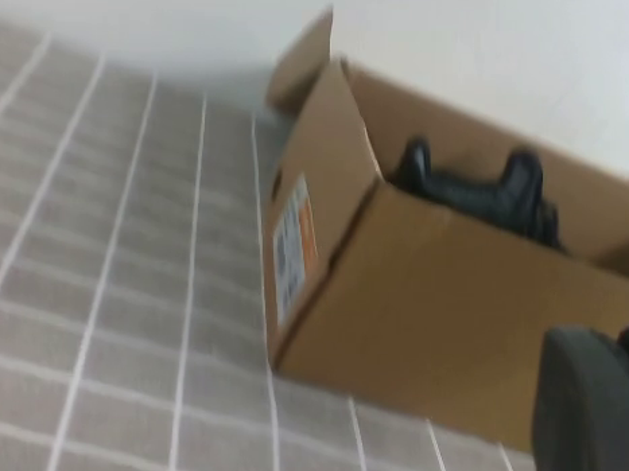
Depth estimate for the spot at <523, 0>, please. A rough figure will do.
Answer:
30in
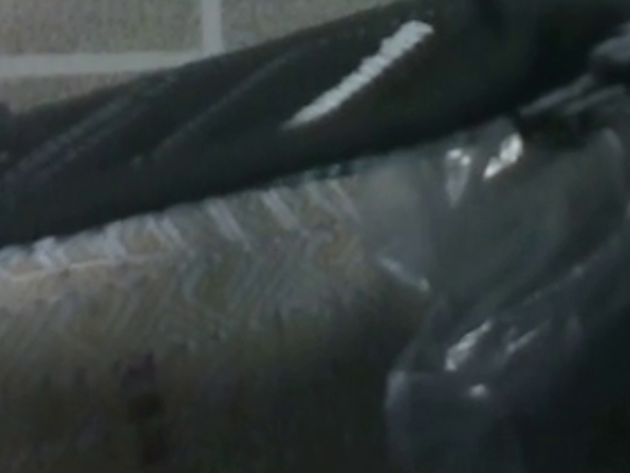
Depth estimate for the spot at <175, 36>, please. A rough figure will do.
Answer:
7in
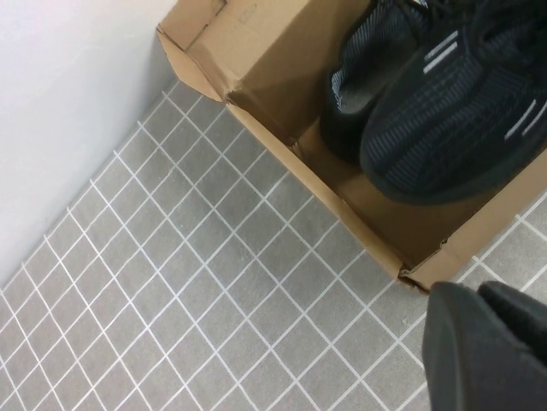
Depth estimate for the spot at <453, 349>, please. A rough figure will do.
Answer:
3in
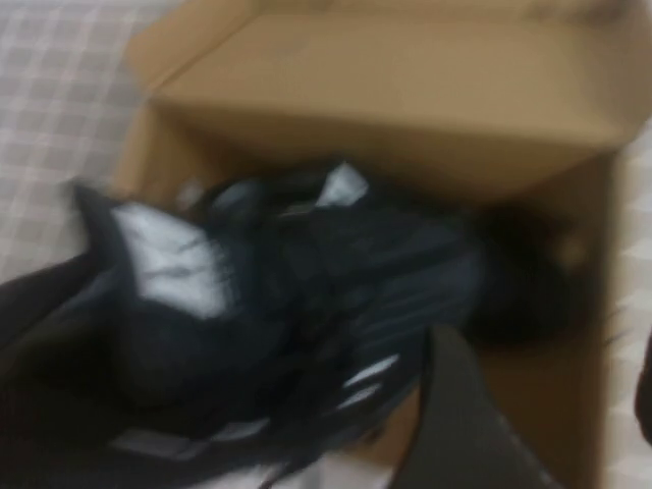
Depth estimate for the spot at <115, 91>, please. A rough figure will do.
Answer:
24in
